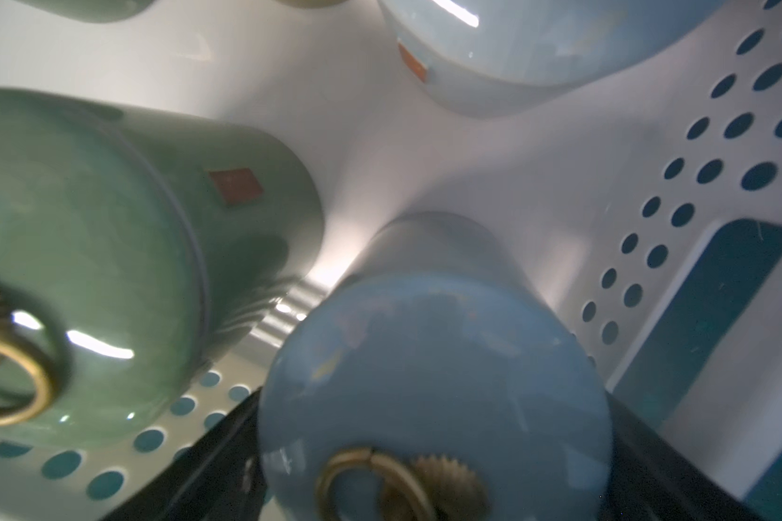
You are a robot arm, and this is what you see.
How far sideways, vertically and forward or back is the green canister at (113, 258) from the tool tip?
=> left: 2 inches, then up: 2 inches, then back: 0 inches
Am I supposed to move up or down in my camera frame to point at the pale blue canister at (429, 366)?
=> up
